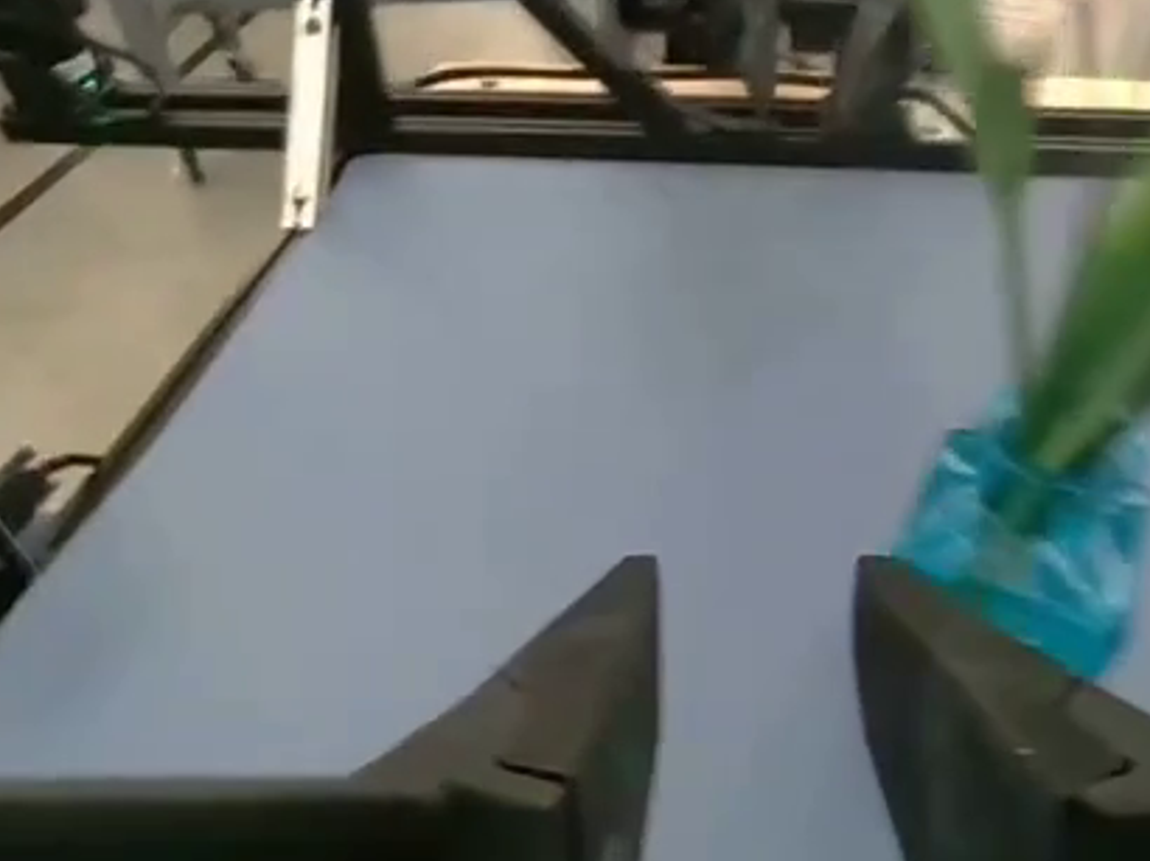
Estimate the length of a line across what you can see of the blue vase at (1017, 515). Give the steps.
Actual span ≈ 6.2 cm
Opposite edges: (930, 476), (1137, 570)
Apparent span = √((1137 - 930)² + (570 - 476)²) = 227 px
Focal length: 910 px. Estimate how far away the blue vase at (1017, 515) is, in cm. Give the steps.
Depth = focal length × actual span / apparent span = 910 × 6.2 / 227 = 24.9 cm
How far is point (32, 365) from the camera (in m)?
1.826
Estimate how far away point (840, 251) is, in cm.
55.0
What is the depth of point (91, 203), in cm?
230.0
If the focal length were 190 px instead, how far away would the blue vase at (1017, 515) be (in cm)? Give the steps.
Depth = focal length × actual span / apparent span = 190 × 6.2 / 227 = 5.2 cm
